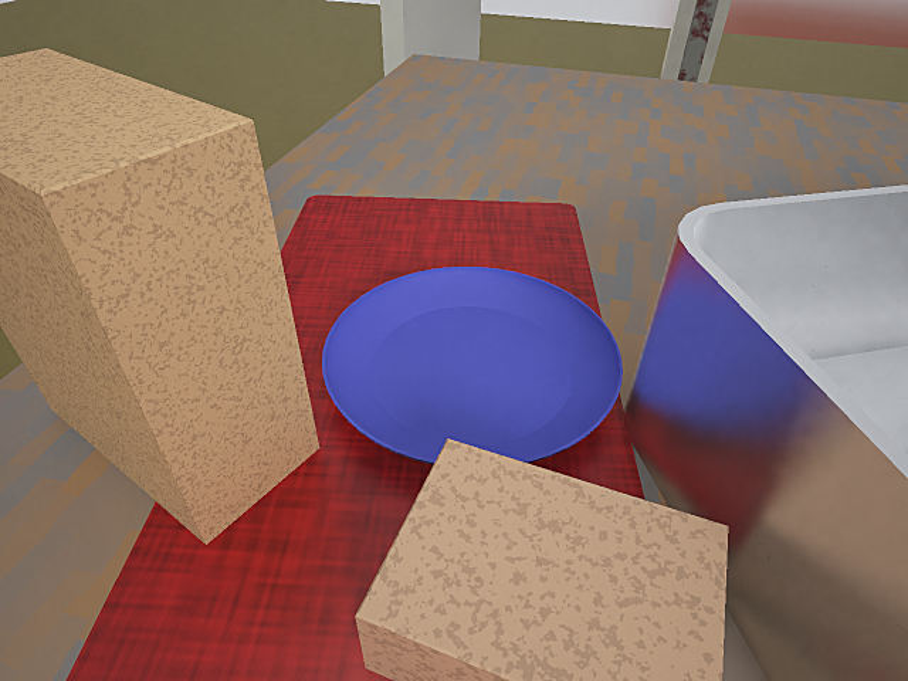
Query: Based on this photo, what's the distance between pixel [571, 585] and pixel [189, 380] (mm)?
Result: 142
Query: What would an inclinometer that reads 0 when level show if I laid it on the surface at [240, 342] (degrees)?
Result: 90
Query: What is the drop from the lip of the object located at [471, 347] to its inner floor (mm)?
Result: 14
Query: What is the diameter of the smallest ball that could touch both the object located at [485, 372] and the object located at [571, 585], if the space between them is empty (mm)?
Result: 5
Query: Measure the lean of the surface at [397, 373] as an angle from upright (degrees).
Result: 90
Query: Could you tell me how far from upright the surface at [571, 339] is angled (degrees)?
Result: 70
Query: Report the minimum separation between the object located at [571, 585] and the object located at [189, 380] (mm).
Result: 65
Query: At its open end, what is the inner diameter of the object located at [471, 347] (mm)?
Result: 152
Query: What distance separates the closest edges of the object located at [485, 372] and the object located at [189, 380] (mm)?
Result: 14
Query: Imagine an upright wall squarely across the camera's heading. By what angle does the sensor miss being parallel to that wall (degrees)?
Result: 40
